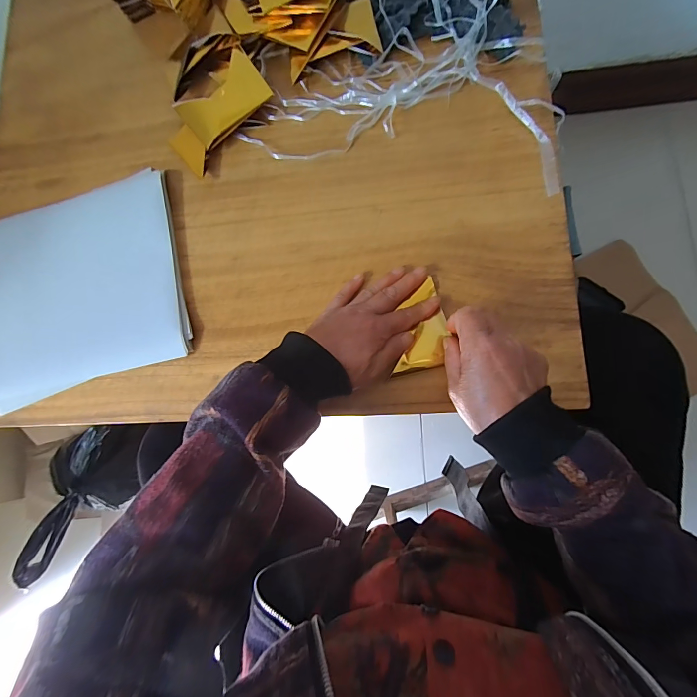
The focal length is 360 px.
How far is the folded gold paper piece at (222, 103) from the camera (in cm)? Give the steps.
Edges: (254, 65), (177, 153)
True size ≈ 13.5 cm
Apparent size = sqrt((254 - 177)^2 + (153 - 65)^2) = 117 px
Distance = focal length * true size / apparent size = 360 * 13.5 / 117 = 41.5 cm
